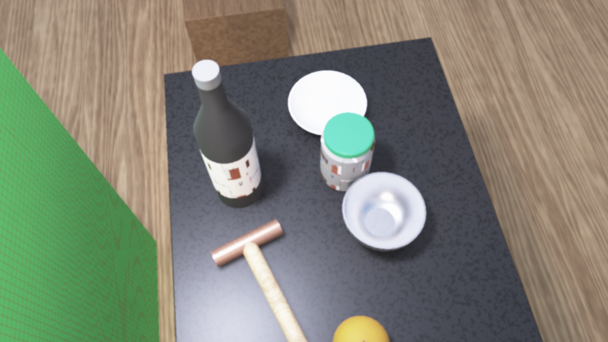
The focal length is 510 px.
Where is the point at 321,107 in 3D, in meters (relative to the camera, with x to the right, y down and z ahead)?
(0.031, -0.113, 0.901)

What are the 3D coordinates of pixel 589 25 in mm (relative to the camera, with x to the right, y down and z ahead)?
(1173, -598, 2088)

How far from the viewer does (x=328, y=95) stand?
2.994 feet

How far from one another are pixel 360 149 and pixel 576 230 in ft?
4.192

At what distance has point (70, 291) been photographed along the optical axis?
96.5 centimetres

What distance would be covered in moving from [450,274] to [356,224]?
0.519ft

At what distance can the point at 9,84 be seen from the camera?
0.855 meters

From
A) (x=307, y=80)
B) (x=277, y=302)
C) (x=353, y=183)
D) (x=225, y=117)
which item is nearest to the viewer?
(x=225, y=117)

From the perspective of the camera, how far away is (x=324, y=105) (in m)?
0.903

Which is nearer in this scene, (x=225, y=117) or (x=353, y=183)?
(x=225, y=117)

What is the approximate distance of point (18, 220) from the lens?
81.6 cm

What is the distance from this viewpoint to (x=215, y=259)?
753mm

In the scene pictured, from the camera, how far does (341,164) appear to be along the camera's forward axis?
0.744 metres

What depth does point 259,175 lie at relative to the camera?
78.3 centimetres

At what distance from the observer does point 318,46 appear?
2061 mm

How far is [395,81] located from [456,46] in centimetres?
125.3

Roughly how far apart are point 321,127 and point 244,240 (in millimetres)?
247

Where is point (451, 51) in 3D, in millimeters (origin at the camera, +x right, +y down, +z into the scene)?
(591, -480, 2037)

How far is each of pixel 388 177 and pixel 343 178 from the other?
0.069 meters

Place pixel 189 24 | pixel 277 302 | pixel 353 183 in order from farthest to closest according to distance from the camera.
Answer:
pixel 189 24
pixel 353 183
pixel 277 302

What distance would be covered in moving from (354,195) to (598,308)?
119.2 cm

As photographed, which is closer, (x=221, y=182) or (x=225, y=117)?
(x=225, y=117)
